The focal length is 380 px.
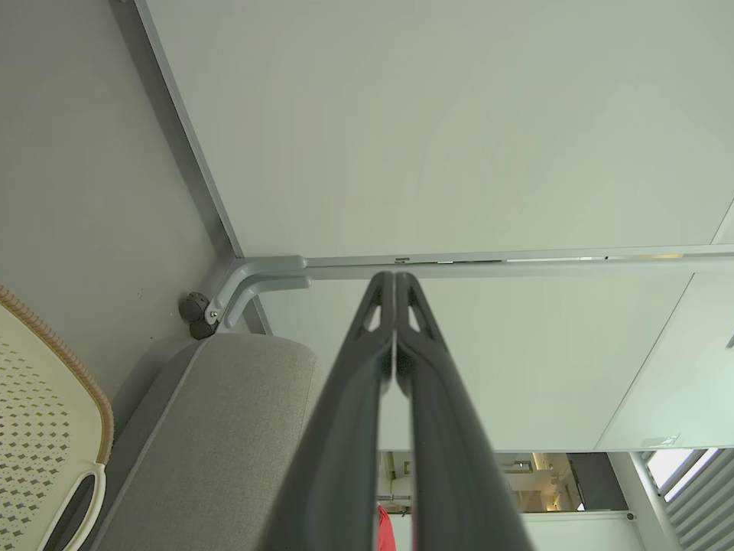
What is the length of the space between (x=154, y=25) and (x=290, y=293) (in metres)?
0.657

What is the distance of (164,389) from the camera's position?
657mm

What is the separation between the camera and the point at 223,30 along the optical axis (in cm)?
63.7

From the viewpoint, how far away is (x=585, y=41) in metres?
0.592

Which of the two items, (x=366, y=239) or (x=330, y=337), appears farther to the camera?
(x=330, y=337)

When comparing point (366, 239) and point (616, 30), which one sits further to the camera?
point (366, 239)

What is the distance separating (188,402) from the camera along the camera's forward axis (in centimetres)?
61.9

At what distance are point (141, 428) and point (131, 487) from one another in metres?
0.101

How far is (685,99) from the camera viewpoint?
635 mm

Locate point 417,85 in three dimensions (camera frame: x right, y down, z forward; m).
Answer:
(0.092, -0.347, 0.668)

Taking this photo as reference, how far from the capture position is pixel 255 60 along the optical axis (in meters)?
0.665

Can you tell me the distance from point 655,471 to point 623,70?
13.580ft

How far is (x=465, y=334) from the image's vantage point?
1.096 meters

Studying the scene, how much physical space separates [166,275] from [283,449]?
45.2cm

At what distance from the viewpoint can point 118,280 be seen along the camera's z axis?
0.669m

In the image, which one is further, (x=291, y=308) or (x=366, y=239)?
(x=291, y=308)

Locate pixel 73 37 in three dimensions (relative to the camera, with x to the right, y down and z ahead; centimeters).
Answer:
(-46.4, -37.6, 57.2)

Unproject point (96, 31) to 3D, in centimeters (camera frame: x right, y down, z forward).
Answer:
(-45.6, -41.1, 61.4)

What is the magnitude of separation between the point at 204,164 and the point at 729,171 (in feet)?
3.629

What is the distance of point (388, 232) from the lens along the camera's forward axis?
35.06 inches

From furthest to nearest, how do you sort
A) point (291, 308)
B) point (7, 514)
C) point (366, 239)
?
point (291, 308) > point (366, 239) > point (7, 514)

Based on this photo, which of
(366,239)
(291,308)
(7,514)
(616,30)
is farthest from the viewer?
(291,308)

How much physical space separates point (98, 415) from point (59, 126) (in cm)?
42.8
